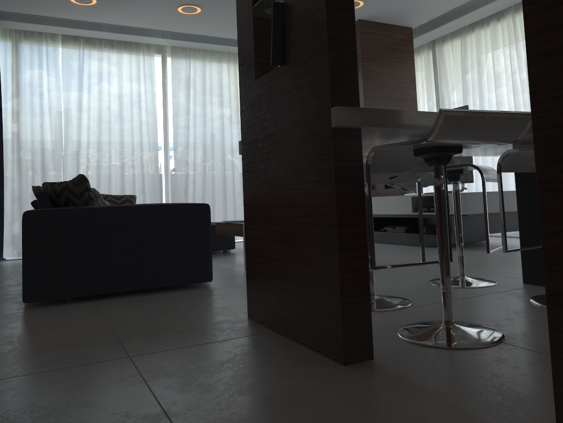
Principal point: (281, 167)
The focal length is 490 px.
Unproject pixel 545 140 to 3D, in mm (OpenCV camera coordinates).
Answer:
(462, -49, 848)

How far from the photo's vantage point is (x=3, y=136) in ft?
17.5

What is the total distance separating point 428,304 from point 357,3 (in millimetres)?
3783

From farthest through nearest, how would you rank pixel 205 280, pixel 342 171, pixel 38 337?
pixel 205 280 → pixel 38 337 → pixel 342 171

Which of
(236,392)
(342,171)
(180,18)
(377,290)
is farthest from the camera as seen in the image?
(180,18)

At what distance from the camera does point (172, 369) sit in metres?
1.45

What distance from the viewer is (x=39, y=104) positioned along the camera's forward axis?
5583 millimetres

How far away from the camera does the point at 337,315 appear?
1439mm

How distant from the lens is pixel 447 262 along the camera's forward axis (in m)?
1.70

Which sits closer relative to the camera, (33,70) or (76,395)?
(76,395)

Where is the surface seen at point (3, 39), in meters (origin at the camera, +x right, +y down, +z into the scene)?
(-3.15, -1.45, 5.51)

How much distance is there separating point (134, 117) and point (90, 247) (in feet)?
12.2

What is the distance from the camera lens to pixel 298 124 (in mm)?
1650

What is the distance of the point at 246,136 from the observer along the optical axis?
6.75 ft

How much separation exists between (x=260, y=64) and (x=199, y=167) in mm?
4500

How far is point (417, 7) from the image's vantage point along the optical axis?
17.5 ft

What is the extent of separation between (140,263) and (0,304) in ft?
2.49

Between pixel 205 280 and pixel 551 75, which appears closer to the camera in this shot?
pixel 551 75

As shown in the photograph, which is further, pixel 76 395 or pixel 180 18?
pixel 180 18

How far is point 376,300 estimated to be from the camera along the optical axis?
2.20 meters

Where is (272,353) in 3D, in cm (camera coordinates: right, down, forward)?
(-3, 59, 156)

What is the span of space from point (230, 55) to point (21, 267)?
3.75m

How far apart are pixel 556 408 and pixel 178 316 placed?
5.35 ft
